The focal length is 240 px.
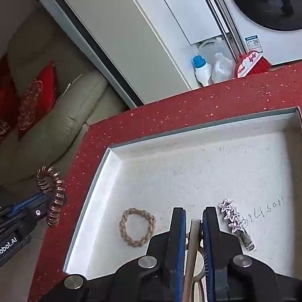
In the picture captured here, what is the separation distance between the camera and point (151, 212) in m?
0.299

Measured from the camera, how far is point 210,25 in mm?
1076

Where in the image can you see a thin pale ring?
(195,263)

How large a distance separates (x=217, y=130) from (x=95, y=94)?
87.6cm

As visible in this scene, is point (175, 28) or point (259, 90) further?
point (175, 28)

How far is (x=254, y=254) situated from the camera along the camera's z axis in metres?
0.192

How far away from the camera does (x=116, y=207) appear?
343 mm

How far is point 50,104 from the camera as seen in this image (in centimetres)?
127.9

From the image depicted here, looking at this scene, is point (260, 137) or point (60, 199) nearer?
point (60, 199)

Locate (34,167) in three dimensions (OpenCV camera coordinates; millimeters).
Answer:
(-619, 80, 1157)

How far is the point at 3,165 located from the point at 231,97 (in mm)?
1461

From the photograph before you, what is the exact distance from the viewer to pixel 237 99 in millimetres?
342

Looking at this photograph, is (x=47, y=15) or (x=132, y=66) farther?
(x=47, y=15)

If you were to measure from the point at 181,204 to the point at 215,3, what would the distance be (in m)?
0.865

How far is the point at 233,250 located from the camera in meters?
0.080

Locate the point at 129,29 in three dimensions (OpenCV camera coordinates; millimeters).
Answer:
(-104, -489, 880)

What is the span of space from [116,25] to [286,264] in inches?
38.17

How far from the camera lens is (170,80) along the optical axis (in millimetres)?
1049
